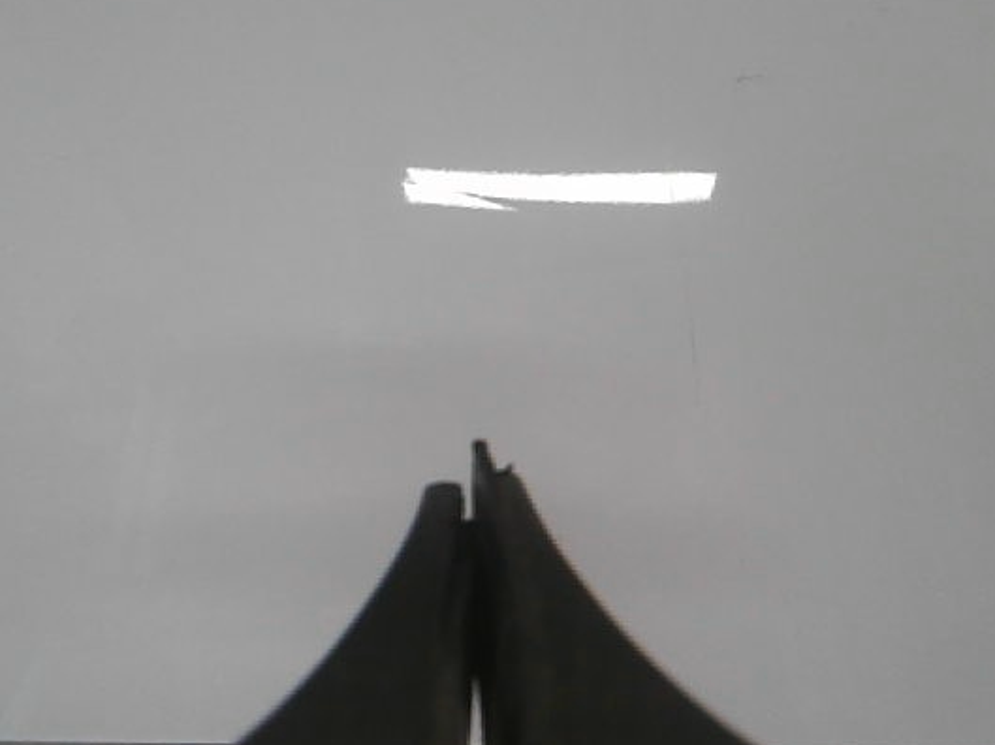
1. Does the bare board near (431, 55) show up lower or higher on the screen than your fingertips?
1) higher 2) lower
1
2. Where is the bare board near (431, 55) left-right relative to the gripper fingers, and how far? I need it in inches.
0.6 in to the left.
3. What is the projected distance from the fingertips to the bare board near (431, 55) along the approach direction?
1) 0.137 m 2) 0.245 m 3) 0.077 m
2
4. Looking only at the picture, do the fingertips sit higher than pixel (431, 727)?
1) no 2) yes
2
